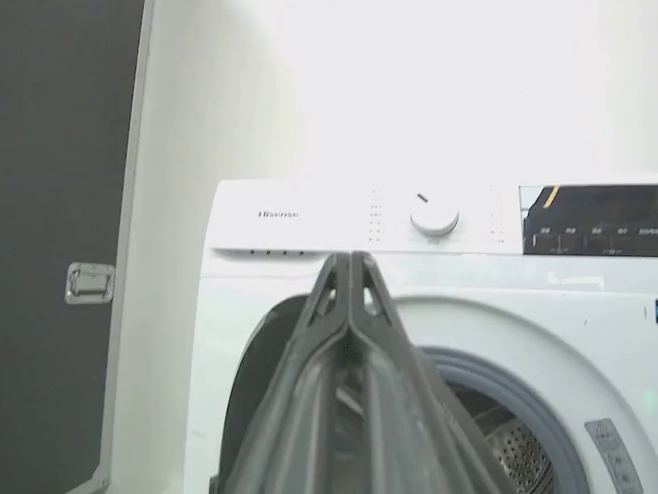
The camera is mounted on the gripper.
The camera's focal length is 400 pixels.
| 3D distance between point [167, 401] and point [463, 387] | 93.1 cm |
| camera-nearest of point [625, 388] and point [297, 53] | point [625, 388] |
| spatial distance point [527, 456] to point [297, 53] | 108.2 cm |
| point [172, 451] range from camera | 109.6 cm |
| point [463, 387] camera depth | 44.4 cm |
